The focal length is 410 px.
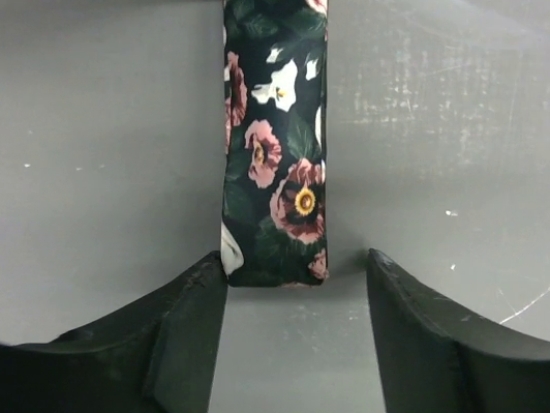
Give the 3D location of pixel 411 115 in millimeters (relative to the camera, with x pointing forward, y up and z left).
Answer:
(134, 31, -46)

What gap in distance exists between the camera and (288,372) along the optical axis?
16.7 cm

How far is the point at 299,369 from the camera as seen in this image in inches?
6.52

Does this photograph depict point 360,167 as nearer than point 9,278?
Yes

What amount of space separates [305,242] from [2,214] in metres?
0.12

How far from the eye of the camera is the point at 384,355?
113 mm

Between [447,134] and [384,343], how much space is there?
0.07m

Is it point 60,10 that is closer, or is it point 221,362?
point 60,10

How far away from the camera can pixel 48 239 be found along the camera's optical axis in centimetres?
15.6

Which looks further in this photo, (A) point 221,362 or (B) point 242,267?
(A) point 221,362

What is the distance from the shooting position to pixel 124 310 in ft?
0.31

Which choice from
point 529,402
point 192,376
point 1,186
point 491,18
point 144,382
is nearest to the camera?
point 529,402

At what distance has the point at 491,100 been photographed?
13.1 cm

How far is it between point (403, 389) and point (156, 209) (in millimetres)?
102

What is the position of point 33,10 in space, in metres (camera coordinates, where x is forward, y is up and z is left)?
(0.133, 0.063, 0.078)

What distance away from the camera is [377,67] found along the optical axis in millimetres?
130

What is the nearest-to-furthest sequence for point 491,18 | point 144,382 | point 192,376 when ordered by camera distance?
point 144,382 → point 192,376 → point 491,18

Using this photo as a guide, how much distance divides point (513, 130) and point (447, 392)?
0.10 m

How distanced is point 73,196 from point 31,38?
0.05 m

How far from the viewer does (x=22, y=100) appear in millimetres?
142

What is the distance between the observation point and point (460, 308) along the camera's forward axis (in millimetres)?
90

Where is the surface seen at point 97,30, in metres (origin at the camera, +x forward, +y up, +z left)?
(0.133, 0.057, 0.058)

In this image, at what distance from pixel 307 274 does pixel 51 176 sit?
0.326ft
